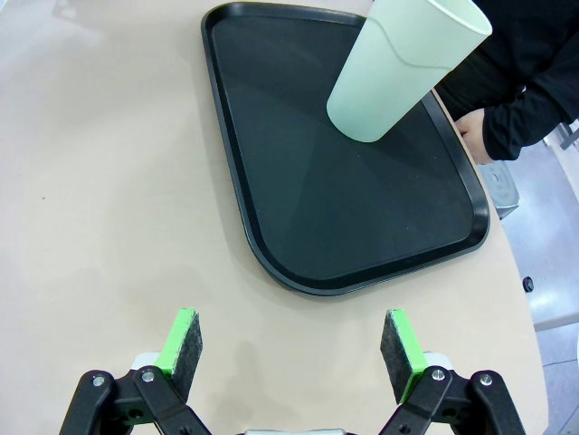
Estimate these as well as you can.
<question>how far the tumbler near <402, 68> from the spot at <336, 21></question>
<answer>232 mm.</answer>
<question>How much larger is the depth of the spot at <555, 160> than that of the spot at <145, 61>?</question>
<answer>1772 mm.</answer>
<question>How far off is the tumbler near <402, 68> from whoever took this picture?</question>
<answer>214 mm.</answer>
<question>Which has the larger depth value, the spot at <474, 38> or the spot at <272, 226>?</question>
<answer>The spot at <272, 226>.</answer>
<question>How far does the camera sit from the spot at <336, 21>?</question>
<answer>381 mm.</answer>
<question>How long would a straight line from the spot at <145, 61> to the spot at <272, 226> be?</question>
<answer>217 mm.</answer>
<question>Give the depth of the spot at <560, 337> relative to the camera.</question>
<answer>1382 mm.</answer>
